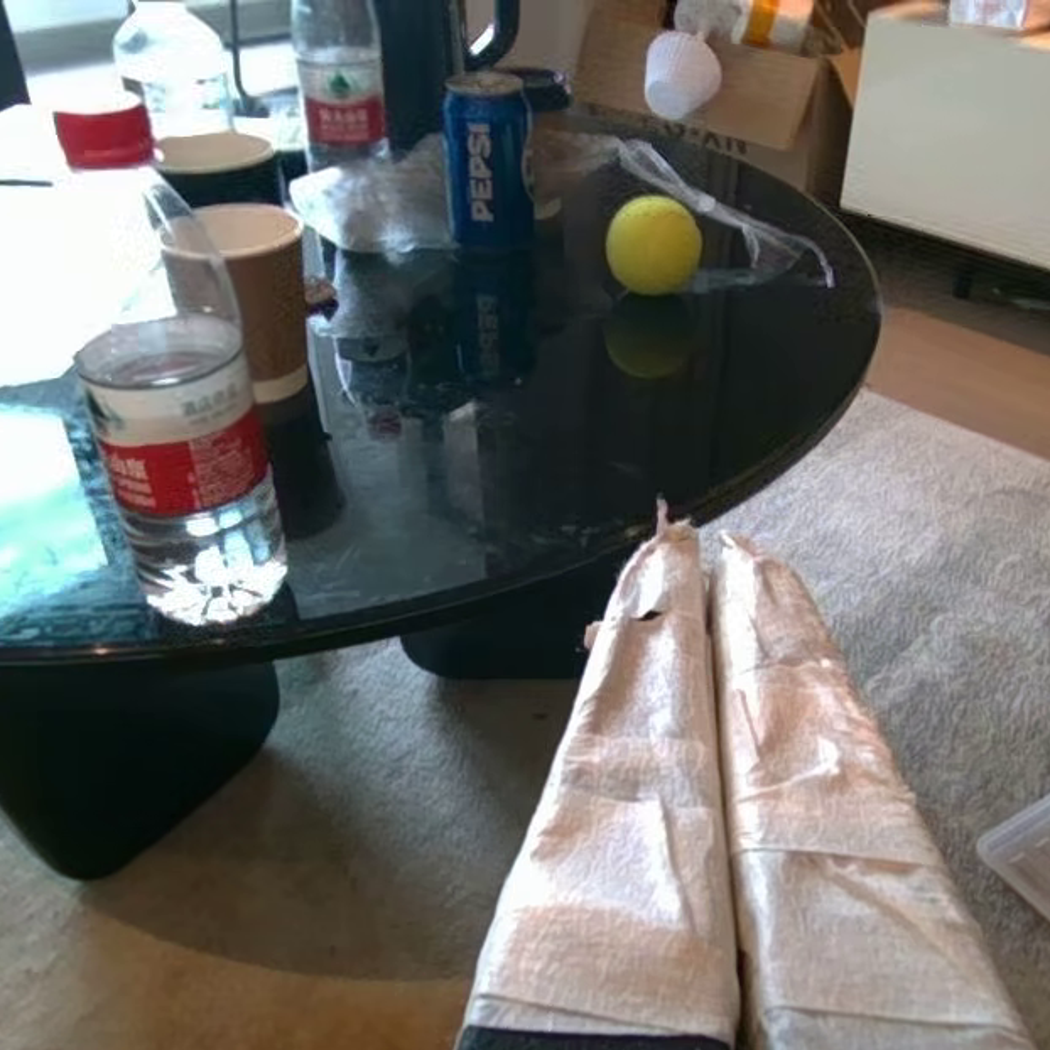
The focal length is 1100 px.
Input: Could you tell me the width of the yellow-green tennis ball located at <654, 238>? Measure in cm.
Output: about 6.5 centimeters
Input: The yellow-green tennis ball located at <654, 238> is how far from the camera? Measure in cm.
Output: about 74.5 centimeters
